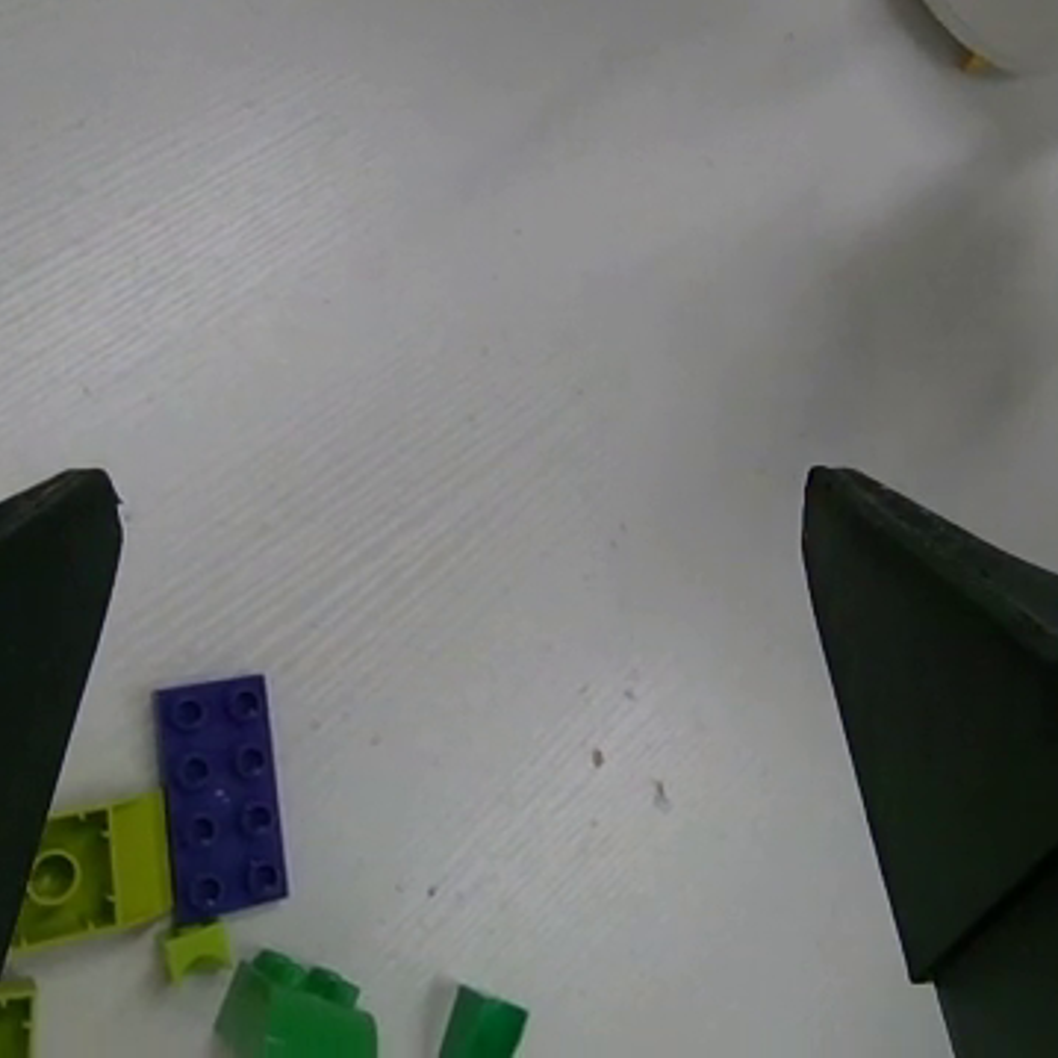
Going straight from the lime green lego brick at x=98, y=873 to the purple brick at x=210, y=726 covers 1.9 inches.
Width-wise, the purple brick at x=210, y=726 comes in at 1.2 inches.
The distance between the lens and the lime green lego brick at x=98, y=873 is 11.8 inches.
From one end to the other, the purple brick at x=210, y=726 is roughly 2.5 inches.
